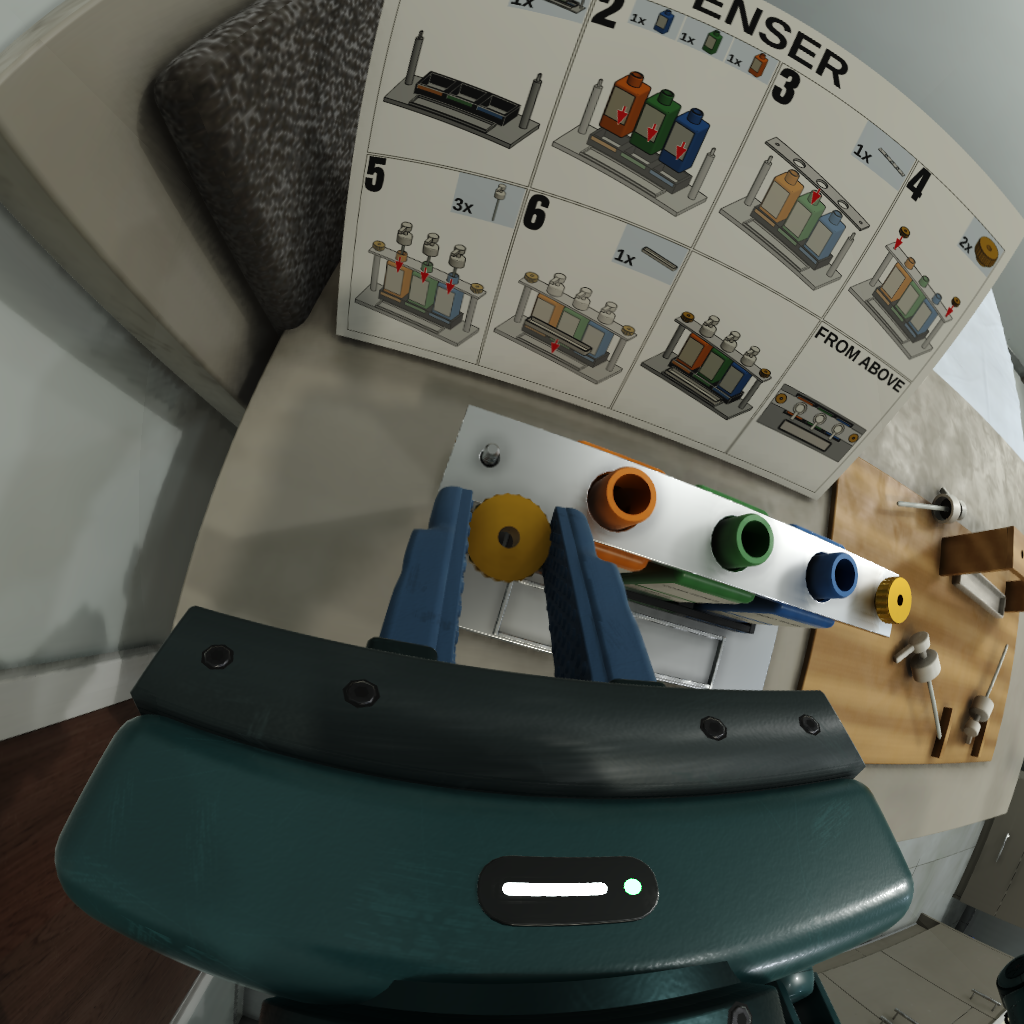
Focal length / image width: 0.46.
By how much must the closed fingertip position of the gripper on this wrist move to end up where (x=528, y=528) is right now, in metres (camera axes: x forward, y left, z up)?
(-0.008, -0.006, -0.001)

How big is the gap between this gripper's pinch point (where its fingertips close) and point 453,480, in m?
0.05

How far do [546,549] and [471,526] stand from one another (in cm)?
2.4

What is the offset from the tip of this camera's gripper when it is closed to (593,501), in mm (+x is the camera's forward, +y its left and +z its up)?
(47, -36, 8)

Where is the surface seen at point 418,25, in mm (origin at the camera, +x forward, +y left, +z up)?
(154, 50, 259)

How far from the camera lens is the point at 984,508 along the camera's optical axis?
42.3 cm

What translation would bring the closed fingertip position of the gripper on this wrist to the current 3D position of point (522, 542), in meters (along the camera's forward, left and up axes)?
(-0.009, -0.004, -0.005)

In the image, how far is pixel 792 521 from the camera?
359 millimetres

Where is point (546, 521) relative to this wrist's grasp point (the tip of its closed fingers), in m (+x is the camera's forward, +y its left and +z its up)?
(-0.007, -0.012, 0.001)

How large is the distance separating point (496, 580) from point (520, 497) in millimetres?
26

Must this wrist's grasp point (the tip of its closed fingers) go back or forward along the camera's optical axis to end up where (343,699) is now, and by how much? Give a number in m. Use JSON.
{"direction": "back", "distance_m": 0.099}

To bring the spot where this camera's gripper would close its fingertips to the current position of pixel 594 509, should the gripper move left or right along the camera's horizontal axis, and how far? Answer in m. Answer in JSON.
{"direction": "right", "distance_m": 0.036}

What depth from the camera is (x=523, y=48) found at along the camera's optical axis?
0.534 ft

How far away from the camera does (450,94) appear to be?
0.19 m

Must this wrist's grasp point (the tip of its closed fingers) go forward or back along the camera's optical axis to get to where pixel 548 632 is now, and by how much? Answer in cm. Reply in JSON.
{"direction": "forward", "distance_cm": 15.3}

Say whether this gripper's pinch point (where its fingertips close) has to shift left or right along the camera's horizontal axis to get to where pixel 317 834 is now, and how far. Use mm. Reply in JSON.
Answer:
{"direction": "left", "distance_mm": 18}

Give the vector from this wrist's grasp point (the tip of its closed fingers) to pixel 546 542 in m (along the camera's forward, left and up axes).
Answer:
(-0.008, -0.012, -0.005)

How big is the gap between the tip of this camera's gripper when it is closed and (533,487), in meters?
0.05

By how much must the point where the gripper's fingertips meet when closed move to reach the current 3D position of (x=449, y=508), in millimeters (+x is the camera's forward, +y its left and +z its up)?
(-22, 16, 5)
